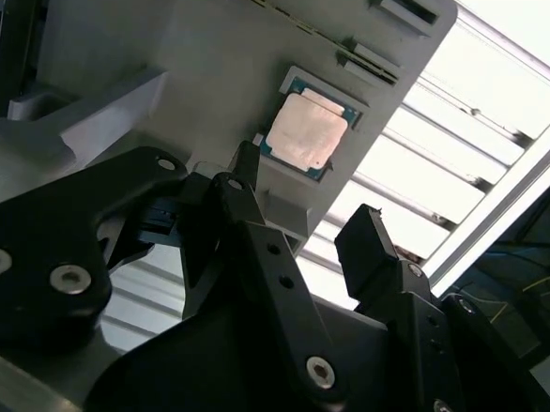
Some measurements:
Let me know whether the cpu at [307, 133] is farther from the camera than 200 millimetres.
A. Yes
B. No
A. Yes
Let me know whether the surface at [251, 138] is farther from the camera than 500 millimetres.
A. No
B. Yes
A. No
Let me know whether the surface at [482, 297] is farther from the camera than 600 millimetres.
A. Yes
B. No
A. Yes
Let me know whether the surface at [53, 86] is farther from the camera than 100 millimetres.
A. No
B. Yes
B. Yes
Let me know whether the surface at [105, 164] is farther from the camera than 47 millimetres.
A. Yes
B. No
A. Yes
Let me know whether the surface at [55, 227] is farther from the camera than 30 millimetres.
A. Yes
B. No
A. Yes
